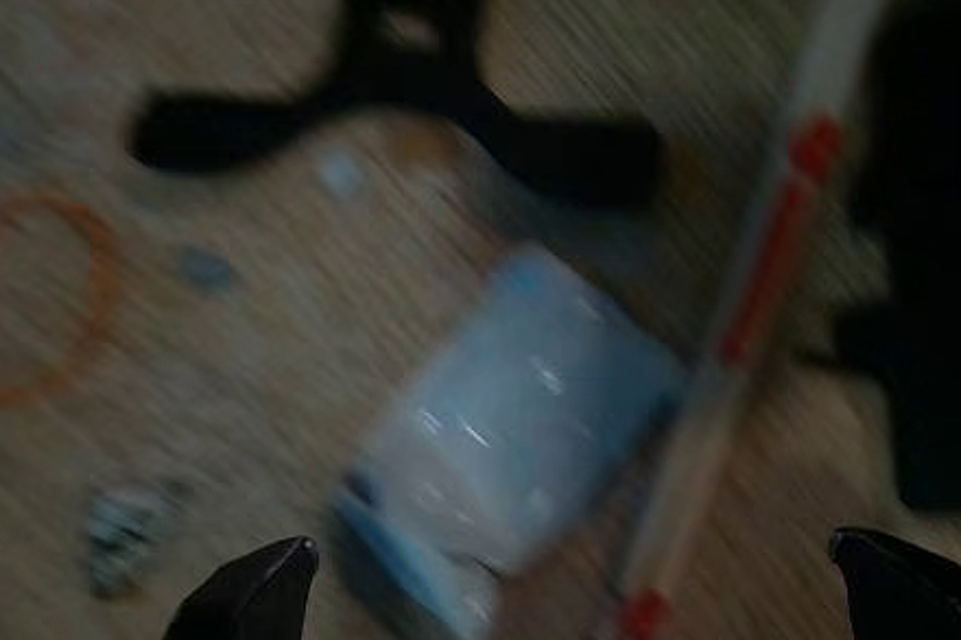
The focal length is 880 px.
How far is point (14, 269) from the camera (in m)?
0.181
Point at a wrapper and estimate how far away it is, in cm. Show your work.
Position in the image: (514, 433)
Edge pixels: (369, 600), (614, 304)
Size in the image = sqrt((614 - 369)**2 + (600 - 304)**2) = 384 px
True size ~ 6.9 cm
Distance = focal length * true size / size in the image = 880 * 6.9 / 384 = 15.8 cm
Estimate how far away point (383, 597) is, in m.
0.158
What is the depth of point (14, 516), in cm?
17.3
